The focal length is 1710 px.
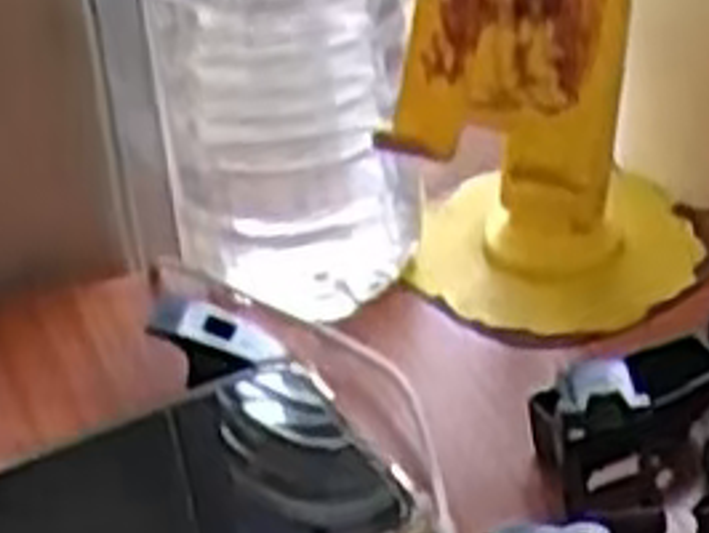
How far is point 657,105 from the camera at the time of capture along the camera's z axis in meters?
0.537

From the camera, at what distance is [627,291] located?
1.646ft

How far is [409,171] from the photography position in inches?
19.75

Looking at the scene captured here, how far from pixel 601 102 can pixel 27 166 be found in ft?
0.802

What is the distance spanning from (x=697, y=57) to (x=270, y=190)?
0.497 feet

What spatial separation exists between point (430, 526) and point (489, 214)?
14.5 cm

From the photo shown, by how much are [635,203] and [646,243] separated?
0.044 ft

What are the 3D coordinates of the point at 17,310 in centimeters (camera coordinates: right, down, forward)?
(-9.9, 1.3, 51.5)

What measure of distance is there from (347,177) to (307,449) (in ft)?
0.333

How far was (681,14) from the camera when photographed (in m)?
0.508

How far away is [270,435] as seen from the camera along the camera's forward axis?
0.520m

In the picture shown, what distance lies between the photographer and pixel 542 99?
0.455m

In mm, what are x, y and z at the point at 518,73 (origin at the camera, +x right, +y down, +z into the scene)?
(44, -52, 459)

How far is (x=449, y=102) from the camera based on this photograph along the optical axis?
0.472 m

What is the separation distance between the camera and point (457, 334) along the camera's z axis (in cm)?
49.6

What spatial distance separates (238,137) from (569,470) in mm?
137

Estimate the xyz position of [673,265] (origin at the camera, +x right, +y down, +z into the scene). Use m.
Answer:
(0.098, -0.001, 0.522)

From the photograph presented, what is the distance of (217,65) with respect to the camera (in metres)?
0.486
